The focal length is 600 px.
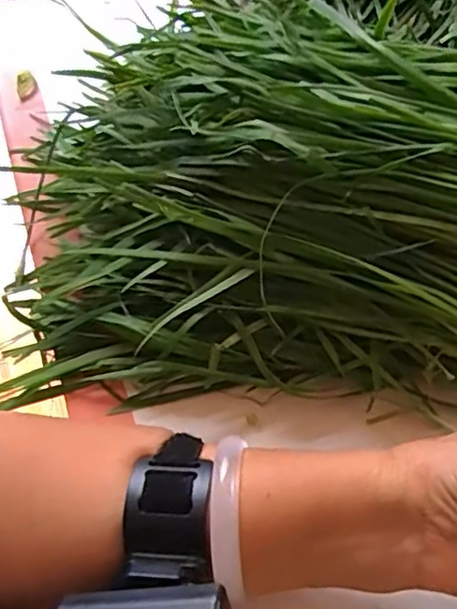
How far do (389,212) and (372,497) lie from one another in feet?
0.459

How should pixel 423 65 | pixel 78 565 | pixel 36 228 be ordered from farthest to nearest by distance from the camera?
pixel 36 228, pixel 423 65, pixel 78 565

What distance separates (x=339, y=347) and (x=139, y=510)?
0.461 feet

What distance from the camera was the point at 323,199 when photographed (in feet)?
1.021

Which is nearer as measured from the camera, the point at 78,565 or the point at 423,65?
the point at 78,565

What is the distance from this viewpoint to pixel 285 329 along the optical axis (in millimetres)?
335

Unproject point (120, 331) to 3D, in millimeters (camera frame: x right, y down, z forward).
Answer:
(-62, 15, 349)

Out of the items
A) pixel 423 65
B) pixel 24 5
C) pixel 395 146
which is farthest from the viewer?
pixel 24 5

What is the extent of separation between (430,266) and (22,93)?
1.101ft

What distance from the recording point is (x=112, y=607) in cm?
24.0

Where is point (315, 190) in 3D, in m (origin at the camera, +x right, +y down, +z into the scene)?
(0.046, -0.060, 0.311)

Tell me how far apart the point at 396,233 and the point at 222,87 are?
5.06 inches

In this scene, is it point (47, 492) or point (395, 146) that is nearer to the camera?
point (47, 492)

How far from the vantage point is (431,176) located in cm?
29.3

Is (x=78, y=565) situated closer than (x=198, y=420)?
Yes

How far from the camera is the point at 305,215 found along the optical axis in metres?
0.316

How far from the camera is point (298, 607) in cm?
30.1

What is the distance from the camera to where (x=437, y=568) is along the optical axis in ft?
0.837

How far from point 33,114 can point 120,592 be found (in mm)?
343

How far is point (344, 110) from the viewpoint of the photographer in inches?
12.34

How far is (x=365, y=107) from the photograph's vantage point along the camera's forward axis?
31.0 centimetres

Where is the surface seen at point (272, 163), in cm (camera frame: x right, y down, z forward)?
(2.3, -7.5, 31.3)

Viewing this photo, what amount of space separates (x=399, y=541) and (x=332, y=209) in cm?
16.0
